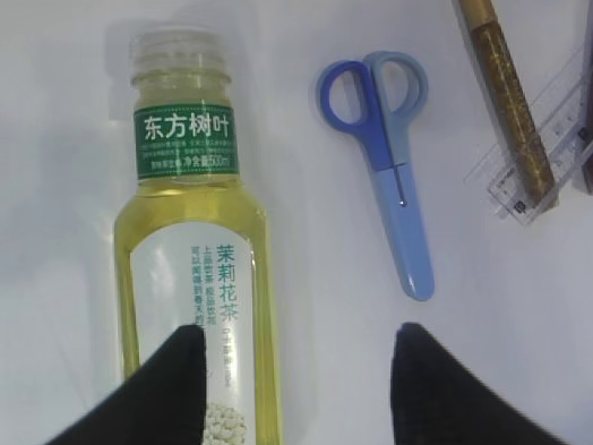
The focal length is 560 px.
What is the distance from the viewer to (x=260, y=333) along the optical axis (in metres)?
0.211

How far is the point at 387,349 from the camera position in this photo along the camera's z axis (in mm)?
280

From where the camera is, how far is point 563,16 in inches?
11.44

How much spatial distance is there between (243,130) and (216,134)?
50 mm

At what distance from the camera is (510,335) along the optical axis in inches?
11.49

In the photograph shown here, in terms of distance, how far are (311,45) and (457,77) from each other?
76 millimetres

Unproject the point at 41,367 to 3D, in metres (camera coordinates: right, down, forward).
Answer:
(-0.115, 0.065, 0.252)

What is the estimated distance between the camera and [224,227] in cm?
20.5

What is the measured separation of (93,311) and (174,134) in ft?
0.324

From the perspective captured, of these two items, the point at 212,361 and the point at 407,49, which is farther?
the point at 407,49

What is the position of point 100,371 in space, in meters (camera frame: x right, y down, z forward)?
(-0.090, 0.068, 0.257)

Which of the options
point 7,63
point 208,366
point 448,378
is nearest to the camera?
point 448,378

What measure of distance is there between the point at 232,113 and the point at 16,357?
0.146 m

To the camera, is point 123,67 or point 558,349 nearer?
point 123,67

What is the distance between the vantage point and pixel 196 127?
0.692 feet

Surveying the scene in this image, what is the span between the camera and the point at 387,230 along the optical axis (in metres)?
0.276

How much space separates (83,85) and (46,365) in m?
0.127

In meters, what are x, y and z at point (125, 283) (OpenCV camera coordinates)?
(-0.063, 0.022, 0.203)

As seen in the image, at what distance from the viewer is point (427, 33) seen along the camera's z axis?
0.278 m

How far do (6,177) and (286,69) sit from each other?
0.447 ft

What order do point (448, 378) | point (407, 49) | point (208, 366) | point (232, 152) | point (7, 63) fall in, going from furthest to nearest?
point (407, 49) → point (7, 63) → point (232, 152) → point (208, 366) → point (448, 378)

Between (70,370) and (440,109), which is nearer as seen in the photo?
(70,370)

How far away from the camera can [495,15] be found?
0.273 metres
